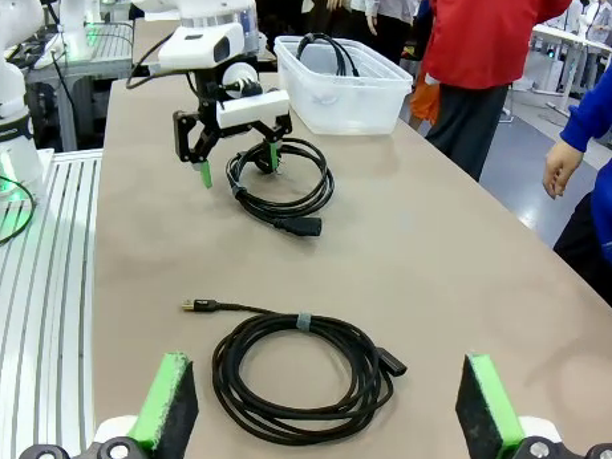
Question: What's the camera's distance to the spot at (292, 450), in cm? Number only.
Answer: 35.1

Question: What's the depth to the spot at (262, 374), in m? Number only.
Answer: 0.412

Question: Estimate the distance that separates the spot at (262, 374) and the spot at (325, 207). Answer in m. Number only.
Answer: 0.300

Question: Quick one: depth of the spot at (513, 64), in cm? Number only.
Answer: 168.1

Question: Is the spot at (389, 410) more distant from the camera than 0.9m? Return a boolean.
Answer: false

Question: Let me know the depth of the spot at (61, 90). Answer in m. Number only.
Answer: 1.832

